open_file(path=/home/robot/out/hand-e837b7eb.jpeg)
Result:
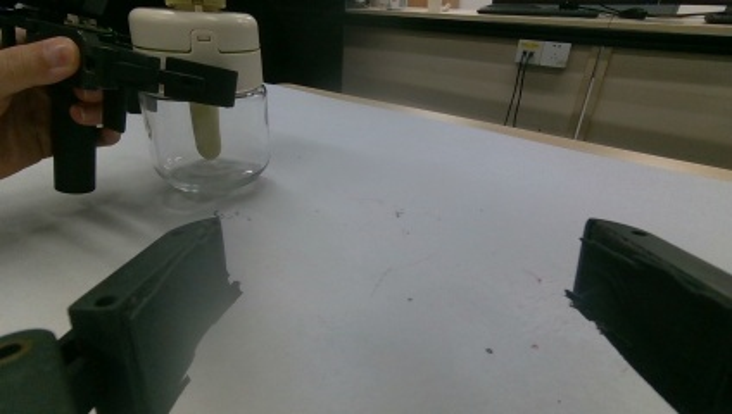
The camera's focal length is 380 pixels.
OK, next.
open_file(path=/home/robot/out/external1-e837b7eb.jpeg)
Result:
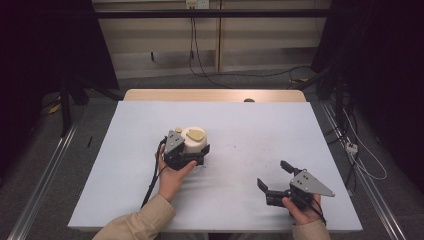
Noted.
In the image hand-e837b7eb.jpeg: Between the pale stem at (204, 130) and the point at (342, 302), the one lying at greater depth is the pale stem at (204, 130).
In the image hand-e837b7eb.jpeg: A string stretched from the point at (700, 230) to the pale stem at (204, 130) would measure 34.9 cm.
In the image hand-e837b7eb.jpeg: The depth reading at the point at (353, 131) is 42.3 cm.
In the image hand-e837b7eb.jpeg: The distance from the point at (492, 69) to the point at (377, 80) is 49.4 cm.
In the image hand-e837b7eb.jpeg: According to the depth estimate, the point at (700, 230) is 25.9 cm from the camera.
